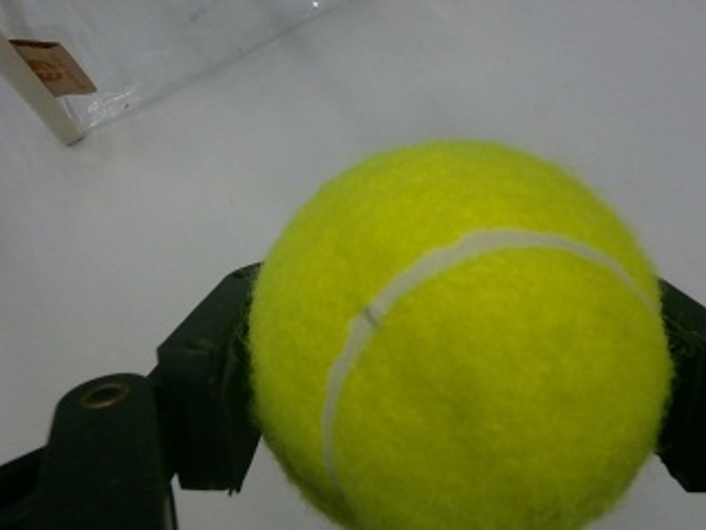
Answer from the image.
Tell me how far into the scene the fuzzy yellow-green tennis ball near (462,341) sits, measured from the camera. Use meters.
0.054 m
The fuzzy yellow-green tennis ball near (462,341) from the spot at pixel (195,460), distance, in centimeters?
4.6 cm
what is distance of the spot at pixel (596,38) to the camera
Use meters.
0.245 m
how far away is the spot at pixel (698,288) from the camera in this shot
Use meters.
0.203 m
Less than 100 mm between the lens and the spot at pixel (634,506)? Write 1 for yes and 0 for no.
0
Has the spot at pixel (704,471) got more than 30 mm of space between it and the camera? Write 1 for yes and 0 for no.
1
